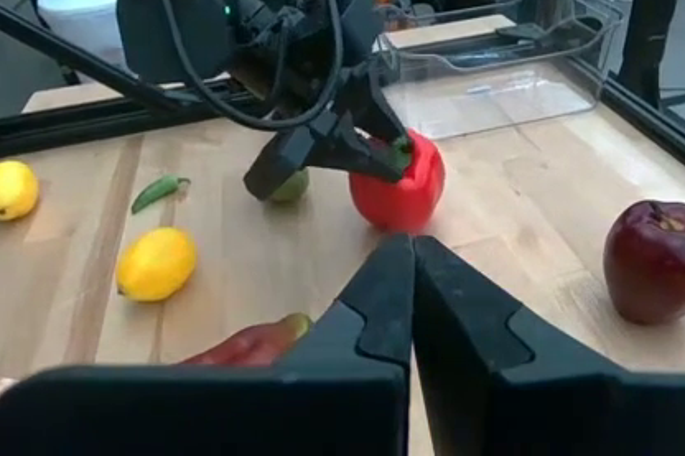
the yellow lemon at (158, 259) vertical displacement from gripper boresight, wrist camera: down by 16cm
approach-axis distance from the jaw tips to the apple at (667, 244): 19cm
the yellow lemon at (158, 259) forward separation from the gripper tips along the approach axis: 26cm
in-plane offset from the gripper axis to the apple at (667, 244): right by 17cm, then down by 11cm
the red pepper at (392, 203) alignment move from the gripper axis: right by 1cm, then down by 12cm
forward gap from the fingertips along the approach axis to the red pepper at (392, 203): 29cm
